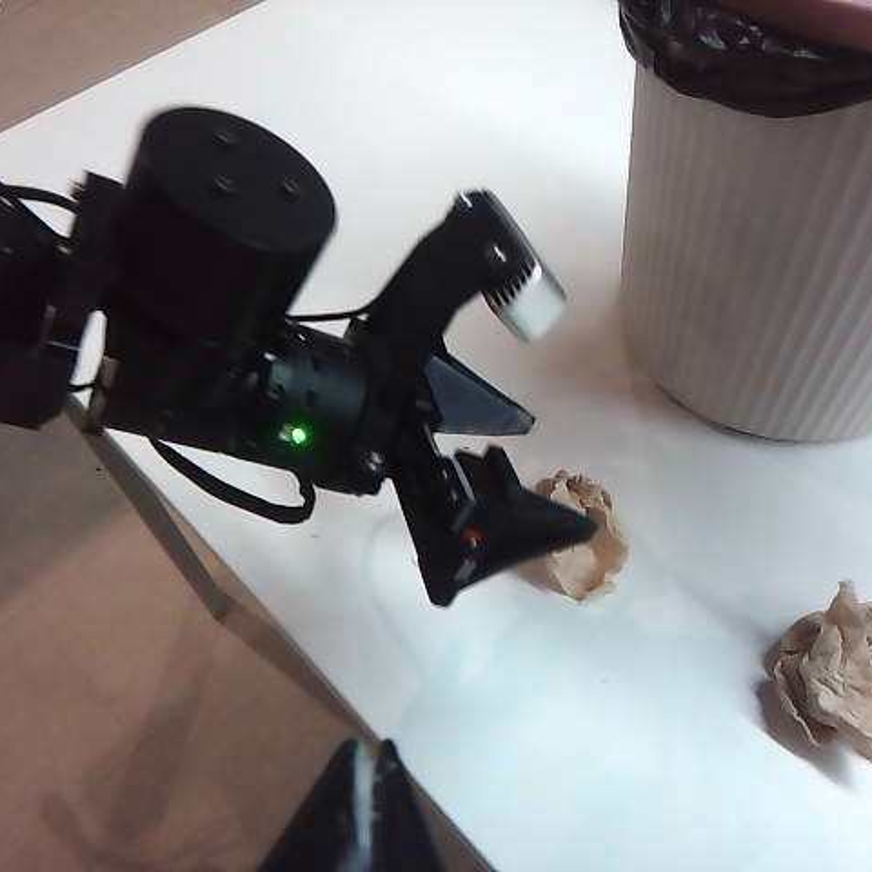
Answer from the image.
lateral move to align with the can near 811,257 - Right 6.2 inches
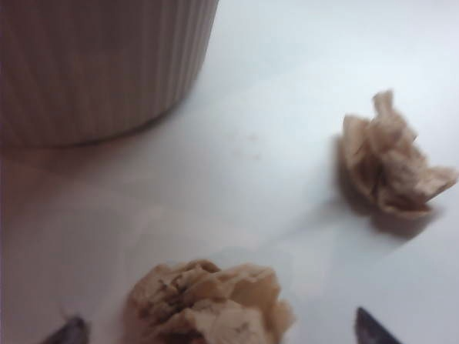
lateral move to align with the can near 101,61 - Left 2.0 inches
